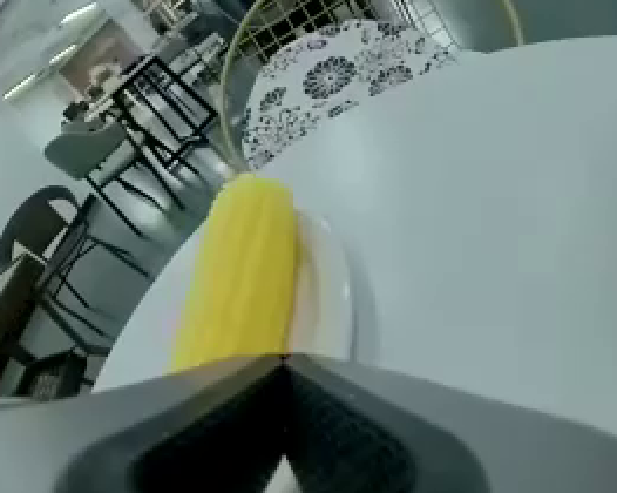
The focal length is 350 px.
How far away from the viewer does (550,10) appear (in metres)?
1.332

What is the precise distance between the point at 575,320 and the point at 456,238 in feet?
0.219

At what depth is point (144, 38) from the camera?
368.0 cm

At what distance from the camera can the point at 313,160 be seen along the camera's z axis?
0.266 metres

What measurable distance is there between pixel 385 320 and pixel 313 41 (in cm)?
63.3

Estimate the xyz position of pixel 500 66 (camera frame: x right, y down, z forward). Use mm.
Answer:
(134, -118, 206)

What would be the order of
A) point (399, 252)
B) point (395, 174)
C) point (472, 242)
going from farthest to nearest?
point (395, 174)
point (399, 252)
point (472, 242)

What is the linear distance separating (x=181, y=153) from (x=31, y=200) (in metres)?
1.156

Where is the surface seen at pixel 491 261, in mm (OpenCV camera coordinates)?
(82, 8, 151)

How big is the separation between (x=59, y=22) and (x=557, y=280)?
5643 mm

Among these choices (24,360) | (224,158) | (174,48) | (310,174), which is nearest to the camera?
(310,174)

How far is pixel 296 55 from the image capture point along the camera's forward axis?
63.1cm

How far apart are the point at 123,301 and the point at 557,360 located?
2031mm

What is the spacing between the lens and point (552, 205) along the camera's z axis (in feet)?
0.478

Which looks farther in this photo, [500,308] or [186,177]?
[186,177]

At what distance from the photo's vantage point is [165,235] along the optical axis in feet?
6.556

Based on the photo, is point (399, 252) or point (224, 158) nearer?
point (399, 252)

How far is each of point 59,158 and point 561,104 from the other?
2147 mm

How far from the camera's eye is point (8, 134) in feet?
8.849

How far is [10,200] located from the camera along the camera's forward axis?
251.3cm

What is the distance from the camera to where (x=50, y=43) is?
3698 millimetres

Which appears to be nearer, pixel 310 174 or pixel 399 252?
pixel 399 252

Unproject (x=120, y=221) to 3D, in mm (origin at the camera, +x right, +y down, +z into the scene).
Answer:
(-1437, -158, 2514)
